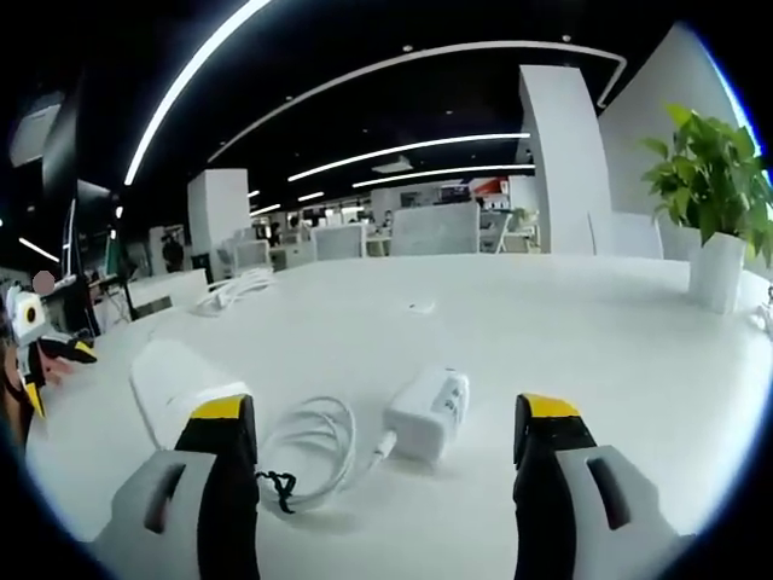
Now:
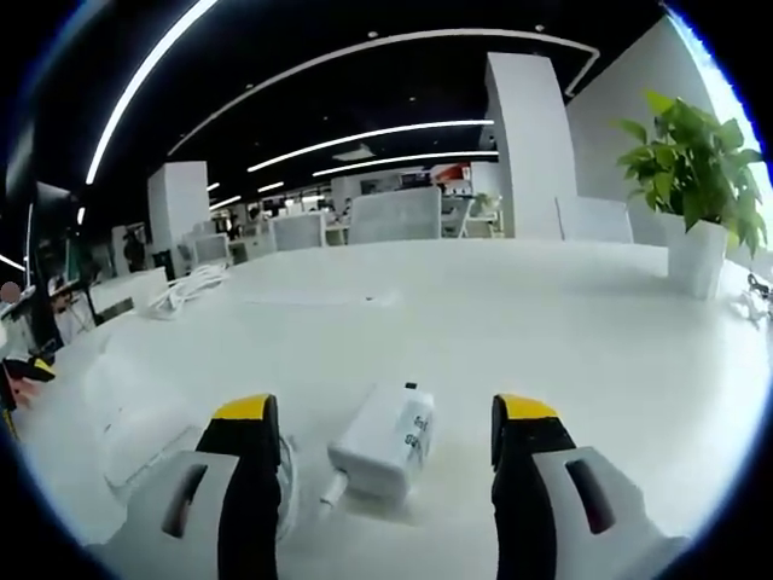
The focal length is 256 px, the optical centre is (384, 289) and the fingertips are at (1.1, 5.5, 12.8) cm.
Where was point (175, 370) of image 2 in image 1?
[228, 360]
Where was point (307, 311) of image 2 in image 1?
[354, 315]
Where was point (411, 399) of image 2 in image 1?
[450, 377]
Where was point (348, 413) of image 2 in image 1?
[394, 395]
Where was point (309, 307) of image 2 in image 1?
[356, 312]
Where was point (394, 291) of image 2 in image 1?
[434, 300]
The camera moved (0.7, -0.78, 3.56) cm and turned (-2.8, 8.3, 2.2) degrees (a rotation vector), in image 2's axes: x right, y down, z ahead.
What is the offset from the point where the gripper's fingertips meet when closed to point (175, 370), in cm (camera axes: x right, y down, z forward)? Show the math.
In image 1: (228, 360)
Lens distortion: too large to triangulate
Depth: about 20.0 cm
Right of the camera: about -22.8 cm
Down from the camera: about 8.8 cm
Offset = (right, down, depth) - fingertips = (-22.8, 8.8, 20.0) - (1.1, 5.5, 12.8) = (-23.9, 3.3, 7.2) cm
Between the fingers? no
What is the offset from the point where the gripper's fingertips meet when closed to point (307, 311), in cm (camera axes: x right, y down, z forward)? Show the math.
In image 1: (354, 315)
Lens distortion: small
With the camera's turn undone = (354, 315) rotated by (2.8, -8.3, -2.2) degrees = (316, 305)
Disparity in x = 316 - 307 = 9 px, too small to triangulate
Depth: about 33.9 cm
Right of the camera: about -10.6 cm
Down from the camera: about 2.9 cm
Offset = (right, down, depth) - fingertips = (-10.6, 2.9, 33.9) - (1.1, 5.5, 12.8) = (-11.7, -2.6, 21.1) cm
Between the fingers? no
